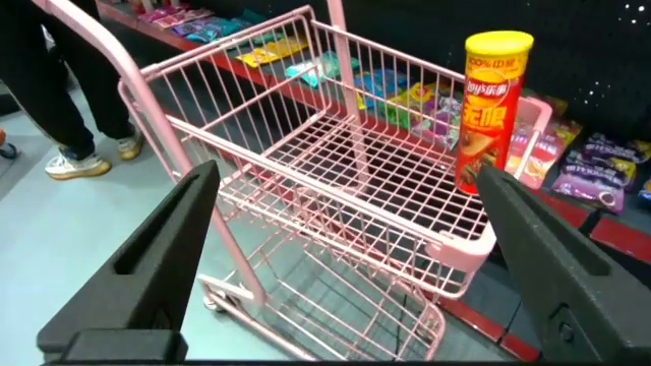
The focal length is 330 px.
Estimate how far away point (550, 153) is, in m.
0.67
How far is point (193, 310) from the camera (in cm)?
97.6
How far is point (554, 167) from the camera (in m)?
0.67
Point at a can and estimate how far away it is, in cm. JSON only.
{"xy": [491, 107], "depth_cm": 39.5}
